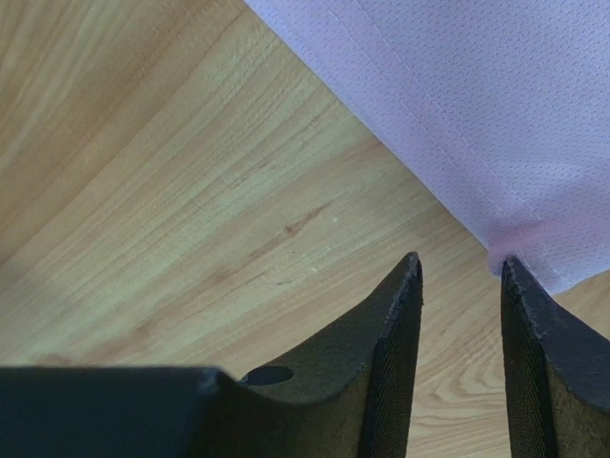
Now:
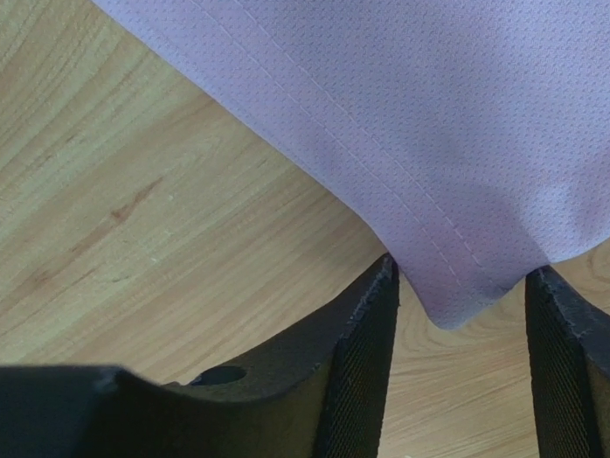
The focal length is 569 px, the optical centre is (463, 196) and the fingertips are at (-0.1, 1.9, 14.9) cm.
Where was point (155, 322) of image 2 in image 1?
[306, 322]
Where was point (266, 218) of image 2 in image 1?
[413, 243]
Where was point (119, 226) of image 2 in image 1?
[290, 239]
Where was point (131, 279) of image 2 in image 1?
[292, 283]
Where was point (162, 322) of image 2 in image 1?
[312, 322]
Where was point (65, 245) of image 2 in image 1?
[245, 250]
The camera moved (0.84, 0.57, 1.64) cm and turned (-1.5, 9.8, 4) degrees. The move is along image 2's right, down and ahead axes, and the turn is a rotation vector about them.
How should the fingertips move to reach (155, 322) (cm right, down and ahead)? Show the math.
Same point in image 1: (306, 322)
Lens distortion: small
With the camera's turn undone = (306, 322) rotated by (1.5, -9.8, -4) degrees = (206, 329)
Parallax in x = 206 − 155 = 51 px
Pixels from centre = 206 − 463 = -257 px
Depth = (focal length × move right − pixels from centre × move ahead) ÷ parallax = (569 × 0.84 − (-257) × 1.64) ÷ 51 = (477.96 − (-421.48)) ÷ 51 = 899.44 ÷ 51 = 17.6 cm
Right of the camera = (x − centre x) × depth ÷ focal length = (155 − 463) × 17.6 ÷ 569 = -9.5 cm
Down from the camera = (y − centre y) × depth ÷ focal length = (322 − 196) × 17.6 ÷ 569 = 3.9 cm
From the fingertips = (right, down, depth) − fingertips = (-9.5, 3.9, 17.6) − (-0.1, 1.9, 14.9) = (-9.4, 2.0, 2.7) cm
Is that point where the fingertips would close? no
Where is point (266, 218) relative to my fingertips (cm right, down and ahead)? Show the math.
Same point in image 1: (413, 243)
Lens distortion: small
With the camera's turn undone = (413, 243) rotated by (1.5, -9.8, -4) degrees = (316, 236)
Parallax in x = 316 − 266 = 50 px
Pixels from centre = 316 − 463 = -147 px
Depth = (focal length × move right − pixels from centre × move ahead) ÷ parallax = (569 × 0.84 − (-147) × 1.64) ÷ 50 = (477.96 − (-241.08)) ÷ 50 = 719.04 ÷ 50 = 14.4 cm
Right of the camera = (x − centre x) × depth ÷ focal length = (266 − 463) × 14.4 ÷ 569 = -5.0 cm
Down from the camera = (y − centre y) × depth ÷ focal length = (218 − 196) × 14.4 ÷ 569 = 0.6 cm
From the fingertips = (right, down, depth) − fingertips = (-5.0, 0.6, 14.4) − (-0.1, 1.9, 14.9) = (-4.9, -1.3, -0.5) cm
Is that point where the fingertips would close? maybe
